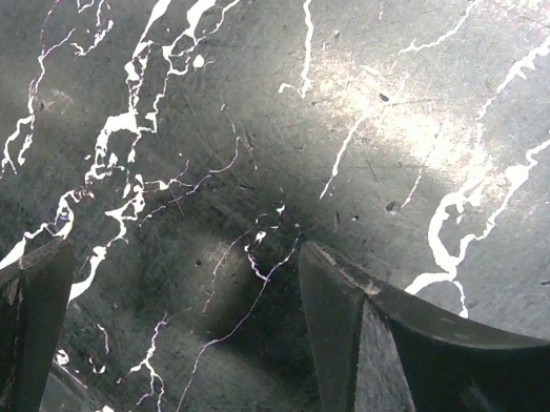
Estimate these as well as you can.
The surface at (202, 353) sits 189 mm from the camera.
The estimated depth of the surface at (18, 387) from the camera is 97 mm.
The surface at (266, 25) and the surface at (35, 119) are 106 mm apart.
The picture puts the surface at (399, 208) at a depth of 178 mm.
The z-distance from the camera to the surface at (35, 119) is 185 mm.
